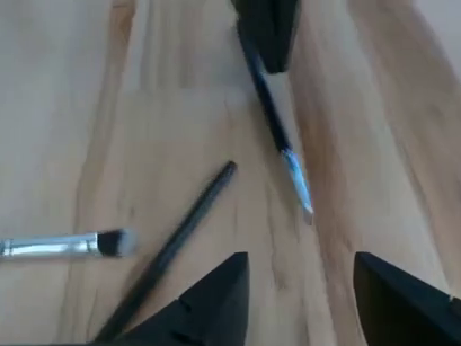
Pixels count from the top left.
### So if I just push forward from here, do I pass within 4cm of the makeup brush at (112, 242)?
No.

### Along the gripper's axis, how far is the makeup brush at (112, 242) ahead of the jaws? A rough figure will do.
3cm along the approach axis.

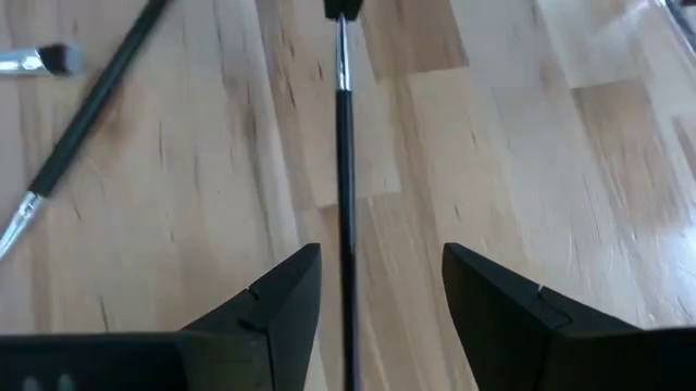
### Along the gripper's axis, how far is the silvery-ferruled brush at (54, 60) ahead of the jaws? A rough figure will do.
5cm along the approach axis.

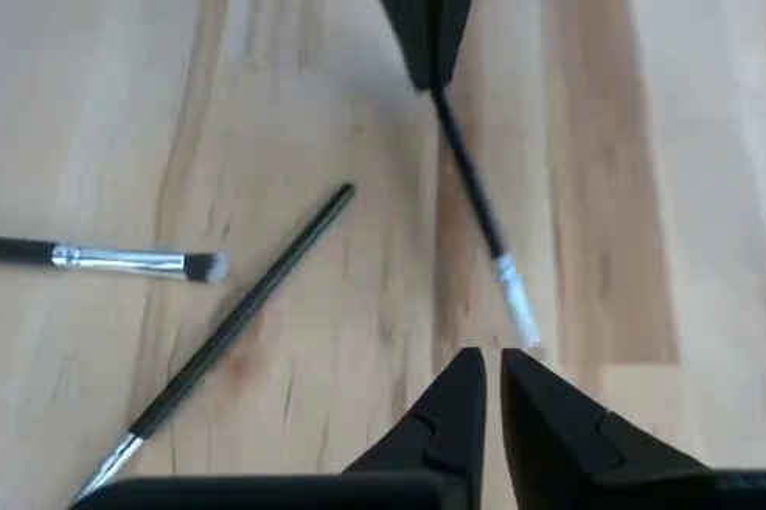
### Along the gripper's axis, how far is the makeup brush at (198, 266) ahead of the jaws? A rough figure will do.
6cm along the approach axis.

